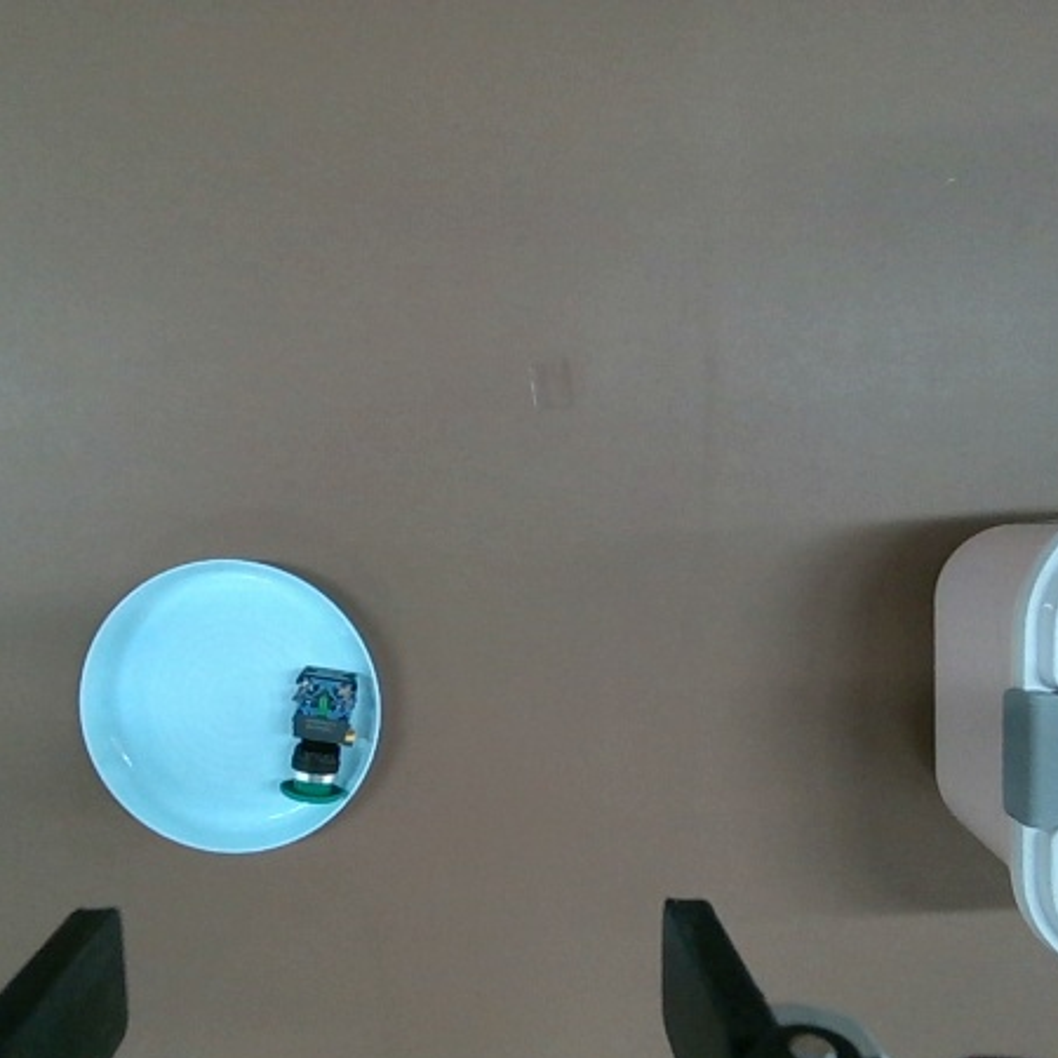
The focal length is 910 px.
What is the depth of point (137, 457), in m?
0.558
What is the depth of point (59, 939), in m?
0.136
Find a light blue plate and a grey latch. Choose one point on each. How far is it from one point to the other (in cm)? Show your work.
Light blue plate: pixel (193, 706), depth ≈ 57.4 cm
Grey latch: pixel (1049, 755), depth ≈ 41.5 cm
Offset across the image ≈ 43.8 cm
Depth offset = 57.4 − 41.5 = 15.9 cm
Distance = √(offset across the image² + depth offset²) = √(43.8² + 15.9²) = 46.6 cm
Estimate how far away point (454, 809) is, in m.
0.582
